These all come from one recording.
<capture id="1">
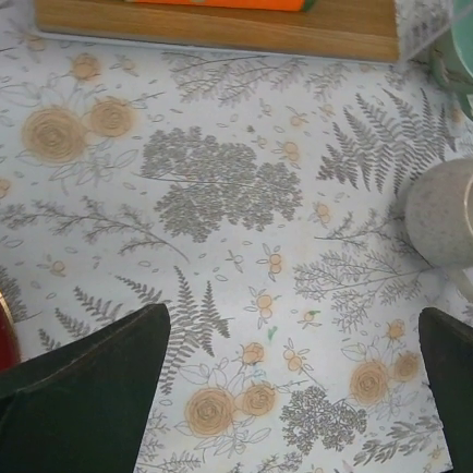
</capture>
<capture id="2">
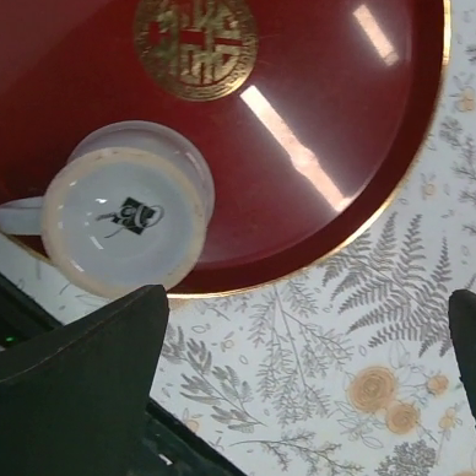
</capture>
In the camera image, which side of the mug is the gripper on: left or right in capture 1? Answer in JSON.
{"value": "left"}
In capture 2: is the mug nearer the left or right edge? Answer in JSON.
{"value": "left"}
